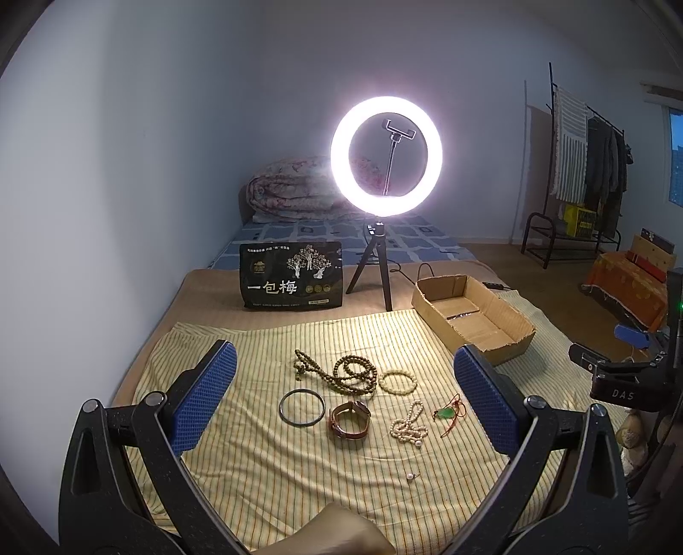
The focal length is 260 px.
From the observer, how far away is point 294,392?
1.246 ft

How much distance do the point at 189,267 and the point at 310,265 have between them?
0.417m

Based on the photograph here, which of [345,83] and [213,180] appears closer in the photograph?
[213,180]

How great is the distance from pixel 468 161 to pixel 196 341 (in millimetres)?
2061

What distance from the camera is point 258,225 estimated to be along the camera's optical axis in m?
1.286

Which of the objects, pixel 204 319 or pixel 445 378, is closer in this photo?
pixel 445 378

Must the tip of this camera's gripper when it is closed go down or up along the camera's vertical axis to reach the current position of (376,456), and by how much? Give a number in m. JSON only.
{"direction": "down", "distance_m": 0.210}

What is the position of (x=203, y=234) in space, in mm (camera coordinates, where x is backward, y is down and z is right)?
(-816, -121, -480)

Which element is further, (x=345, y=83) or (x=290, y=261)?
(x=345, y=83)

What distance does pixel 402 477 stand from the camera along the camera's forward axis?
0.809 feet

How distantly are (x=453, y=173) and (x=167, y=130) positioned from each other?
6.126ft

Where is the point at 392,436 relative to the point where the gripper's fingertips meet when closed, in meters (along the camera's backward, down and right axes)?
(-0.178, 0.197, 0.070)

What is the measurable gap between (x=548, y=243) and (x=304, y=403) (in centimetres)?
275.3

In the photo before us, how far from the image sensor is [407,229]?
49.42 inches

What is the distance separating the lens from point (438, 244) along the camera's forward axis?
1067mm

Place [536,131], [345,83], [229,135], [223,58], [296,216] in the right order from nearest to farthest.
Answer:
[223,58] < [229,135] < [296,216] < [345,83] < [536,131]

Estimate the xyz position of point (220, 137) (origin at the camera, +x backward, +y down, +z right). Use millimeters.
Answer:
(-914, -549, -506)

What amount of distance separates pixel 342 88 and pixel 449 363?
1.720 m

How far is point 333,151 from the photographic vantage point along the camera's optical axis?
18.18 inches

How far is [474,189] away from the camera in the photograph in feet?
6.081

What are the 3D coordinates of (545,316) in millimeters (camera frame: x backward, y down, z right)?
(-541, 127, 542)

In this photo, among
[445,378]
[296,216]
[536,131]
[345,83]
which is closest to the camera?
[445,378]

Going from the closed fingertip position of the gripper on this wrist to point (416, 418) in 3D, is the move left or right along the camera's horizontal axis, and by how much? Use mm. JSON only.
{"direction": "right", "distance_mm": 111}

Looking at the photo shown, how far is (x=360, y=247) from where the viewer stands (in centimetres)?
100.8

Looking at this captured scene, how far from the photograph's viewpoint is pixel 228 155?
1024 millimetres

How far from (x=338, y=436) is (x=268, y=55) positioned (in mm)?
1988

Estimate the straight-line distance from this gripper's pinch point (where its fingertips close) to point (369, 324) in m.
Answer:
0.425
